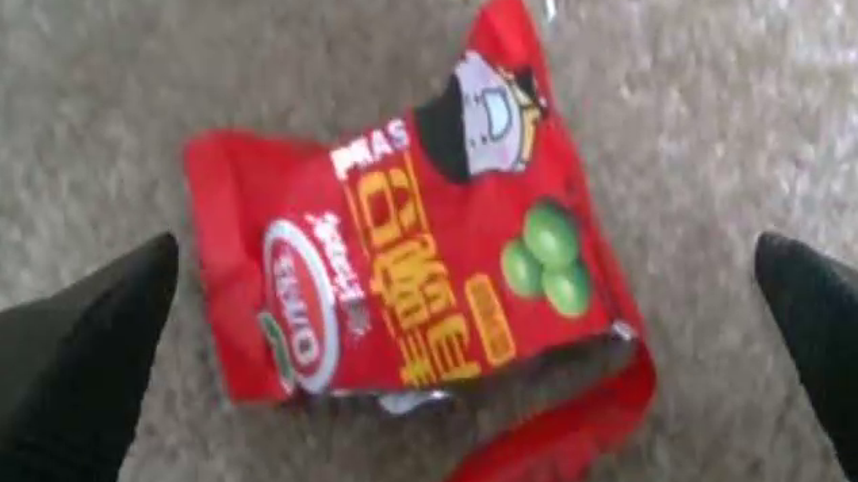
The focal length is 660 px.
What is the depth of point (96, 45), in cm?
13.0
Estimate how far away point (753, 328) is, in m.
0.12
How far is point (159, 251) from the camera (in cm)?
11.2
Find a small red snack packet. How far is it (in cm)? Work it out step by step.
Location: (408, 259)
Opposite edges: (225, 379), (602, 241)
Size in the image = sqrt((602 - 225)^2 + (379 - 241)^2) = 401 px
Real size: about 6.3 cm
Distance = focal length * real size / size in the image = 660 * 6.3 / 401 = 10.4 cm
